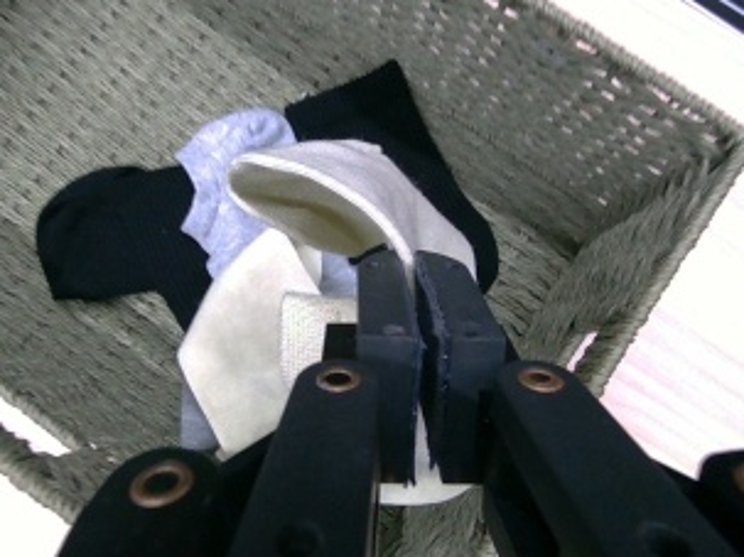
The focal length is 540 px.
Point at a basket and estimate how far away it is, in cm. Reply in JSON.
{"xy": [30, 77], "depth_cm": 31.9}
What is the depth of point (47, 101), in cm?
31.7
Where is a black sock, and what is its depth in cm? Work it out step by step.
Position in the image: (114, 244)
Endpoints: (38, 247), (200, 247)
Apparent size = 200 - 38 = 162 px
Physical size ≈ 9.2 cm
Depth = focal length × physical size / apparent size = 540 × 9.2 / 162 = 30.7 cm
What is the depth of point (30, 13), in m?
0.324
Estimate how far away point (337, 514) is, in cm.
5.1
